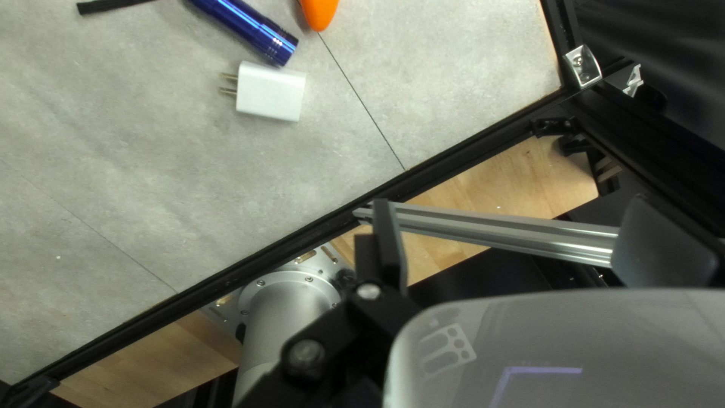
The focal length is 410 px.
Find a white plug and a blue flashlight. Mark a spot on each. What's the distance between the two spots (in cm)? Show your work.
White plug: at (270, 87), depth ≈ 32.2 cm
Blue flashlight: at (270, 40), depth ≈ 30.7 cm
Gap in the image plane ≈ 3.1 cm
Depth gap = 32.2 - 30.7 = 1.5 cm
Total distance = sqrt(gap in the image plane^2 + depth gap^2) = sqrt(3.1^2 + 1.5^2) = 3.4 cm
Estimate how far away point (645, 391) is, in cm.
6.4
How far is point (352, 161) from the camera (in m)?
0.40
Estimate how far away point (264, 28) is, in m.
0.30
